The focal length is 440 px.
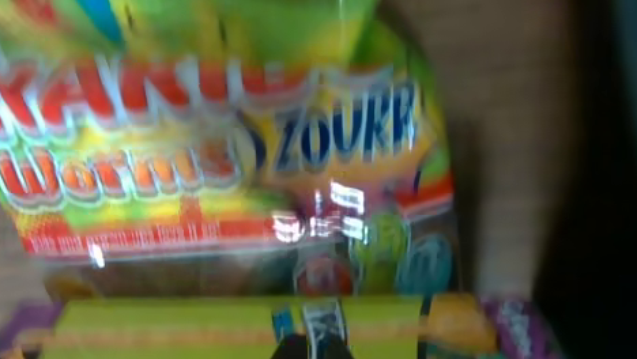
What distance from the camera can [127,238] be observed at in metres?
0.119

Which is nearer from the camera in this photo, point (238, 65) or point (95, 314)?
point (238, 65)

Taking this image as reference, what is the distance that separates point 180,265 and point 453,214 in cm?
7.7

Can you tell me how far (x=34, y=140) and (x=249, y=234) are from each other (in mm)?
58

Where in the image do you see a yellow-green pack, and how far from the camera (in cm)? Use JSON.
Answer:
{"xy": [172, 342], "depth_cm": 11.2}

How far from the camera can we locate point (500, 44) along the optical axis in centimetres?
12.8

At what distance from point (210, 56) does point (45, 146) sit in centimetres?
4.8

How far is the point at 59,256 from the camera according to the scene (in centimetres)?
12.3

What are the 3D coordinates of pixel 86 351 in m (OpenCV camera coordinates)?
(-0.060, 0.044, 0.110)

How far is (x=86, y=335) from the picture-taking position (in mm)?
115

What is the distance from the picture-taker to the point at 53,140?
0.351 ft

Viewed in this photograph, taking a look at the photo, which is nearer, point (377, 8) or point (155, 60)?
point (155, 60)

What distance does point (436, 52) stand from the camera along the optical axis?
128 millimetres

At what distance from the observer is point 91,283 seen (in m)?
0.126

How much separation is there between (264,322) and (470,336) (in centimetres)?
5.2

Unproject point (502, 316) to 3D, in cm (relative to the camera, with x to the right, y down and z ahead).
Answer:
(4.6, 3.4, 11.0)

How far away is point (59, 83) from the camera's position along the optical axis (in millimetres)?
102
